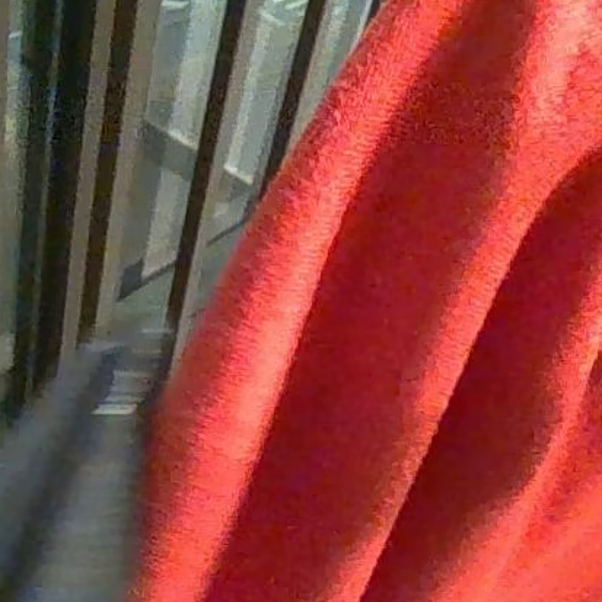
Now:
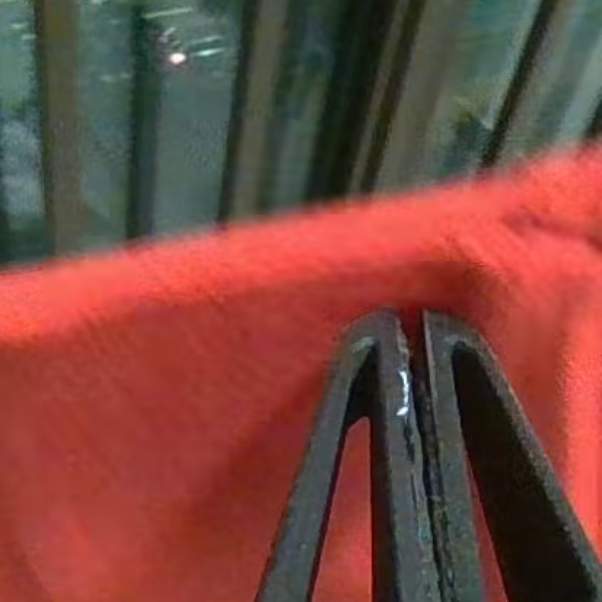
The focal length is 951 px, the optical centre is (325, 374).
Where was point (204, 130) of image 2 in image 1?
out of view
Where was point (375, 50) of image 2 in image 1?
out of view
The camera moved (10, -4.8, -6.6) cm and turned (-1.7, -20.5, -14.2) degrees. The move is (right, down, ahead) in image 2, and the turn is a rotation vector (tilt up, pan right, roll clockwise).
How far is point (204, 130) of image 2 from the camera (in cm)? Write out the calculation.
Same point in image 1: out of view, so can't triangulate
Depth ≈ 65.3 cm
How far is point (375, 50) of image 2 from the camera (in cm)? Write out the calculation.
Same point in image 1: out of view, so can't triangulate
Depth ≈ 66.5 cm
